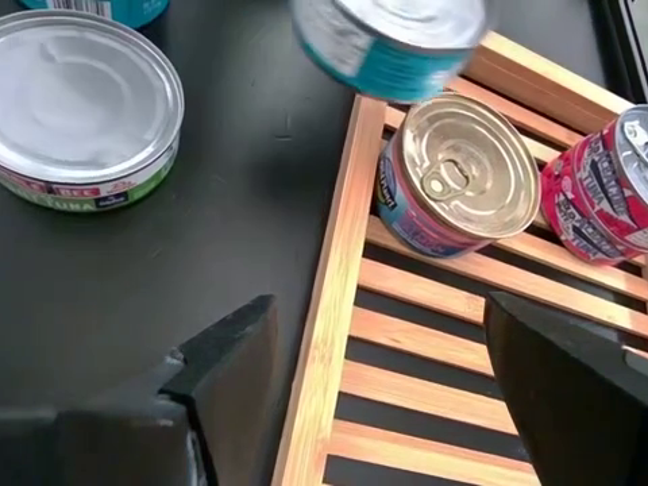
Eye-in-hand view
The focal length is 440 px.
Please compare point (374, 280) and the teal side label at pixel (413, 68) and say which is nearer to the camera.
the teal side label at pixel (413, 68)

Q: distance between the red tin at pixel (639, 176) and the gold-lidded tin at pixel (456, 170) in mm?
114 mm

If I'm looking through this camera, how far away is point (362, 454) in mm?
205 mm

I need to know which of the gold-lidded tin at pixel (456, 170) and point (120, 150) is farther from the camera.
the gold-lidded tin at pixel (456, 170)

